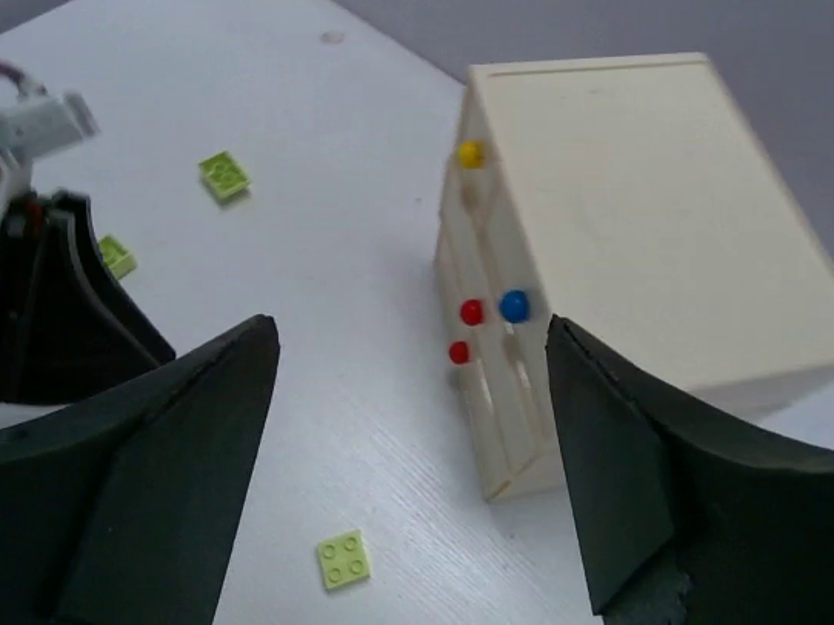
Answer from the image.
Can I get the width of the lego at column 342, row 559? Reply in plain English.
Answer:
To fit around the lego at column 342, row 559, the fingers should spread 3.2 cm.
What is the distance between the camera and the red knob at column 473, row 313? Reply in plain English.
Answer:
Seen from the camera, the red knob at column 473, row 313 lies at a depth of 42.1 cm.
